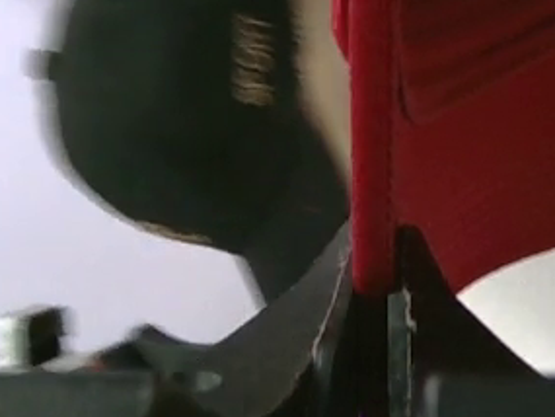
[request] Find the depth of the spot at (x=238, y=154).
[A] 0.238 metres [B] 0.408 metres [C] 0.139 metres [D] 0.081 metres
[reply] B
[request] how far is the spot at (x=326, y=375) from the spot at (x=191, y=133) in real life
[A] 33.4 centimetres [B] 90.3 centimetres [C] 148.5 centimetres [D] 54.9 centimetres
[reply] A
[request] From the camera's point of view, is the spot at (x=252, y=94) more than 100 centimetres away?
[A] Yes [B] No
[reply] B
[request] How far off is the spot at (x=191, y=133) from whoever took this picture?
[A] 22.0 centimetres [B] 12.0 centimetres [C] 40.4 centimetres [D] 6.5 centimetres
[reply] C
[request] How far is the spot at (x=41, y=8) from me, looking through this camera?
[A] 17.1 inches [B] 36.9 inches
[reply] B
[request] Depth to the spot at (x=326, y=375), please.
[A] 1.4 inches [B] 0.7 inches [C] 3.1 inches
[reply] C
